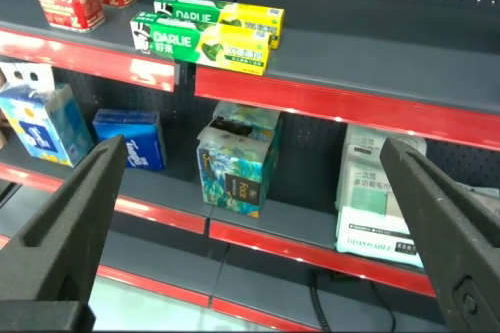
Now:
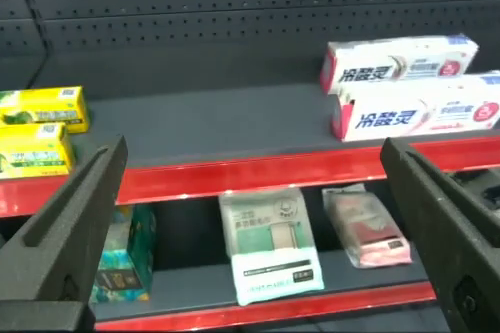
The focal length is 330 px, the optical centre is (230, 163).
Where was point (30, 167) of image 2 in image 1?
[236, 62]
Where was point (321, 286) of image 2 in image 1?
[420, 264]
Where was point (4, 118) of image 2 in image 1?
[222, 22]
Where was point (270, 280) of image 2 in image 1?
[372, 240]
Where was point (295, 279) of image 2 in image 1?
[397, 248]
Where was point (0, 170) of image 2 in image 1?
[214, 59]
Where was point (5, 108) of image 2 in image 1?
[226, 13]
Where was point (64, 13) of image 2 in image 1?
out of view
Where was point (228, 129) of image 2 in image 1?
[402, 75]
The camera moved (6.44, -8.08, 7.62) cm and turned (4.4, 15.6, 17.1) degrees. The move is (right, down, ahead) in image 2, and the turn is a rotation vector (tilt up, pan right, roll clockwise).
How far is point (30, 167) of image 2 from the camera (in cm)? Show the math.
Match in image 1: (236, 62)
Lens distortion: small
With the camera's turn undone = (236, 62) rotated by (-4.4, -15.6, -17.1) degrees = (119, 101)
Disparity in x = 119 - 30 = 89 px
Pixels from centre = 119 - 230 = -111 px
Depth = (focal length * move right - pixels from centre * move ahead) / disparity = (330 * 6.44 - (-111) * 7.62) / 89 = (2125.2 - (-845.82)) / 89 = 2971.02 / 89 = 33.4 cm
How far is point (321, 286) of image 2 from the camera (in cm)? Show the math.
Match in image 1: (420, 264)
Lens distortion: small
With the camera's turn undone = (420, 264) rotated by (-4.4, -15.6, -17.1) degrees = (340, 236)
Disparity in y = 236 - 286 = -50 px
Pixels from centre = 236 - 163 = 73 px
Depth = (focal length * move down - pixels from centre * move ahead) / disparity = (330 * (-8.08) - 73 * 7.62) / (-50) = (-2666.4 - 556.26) / (-50) = -3222.66 / (-50) = 64.5 cm
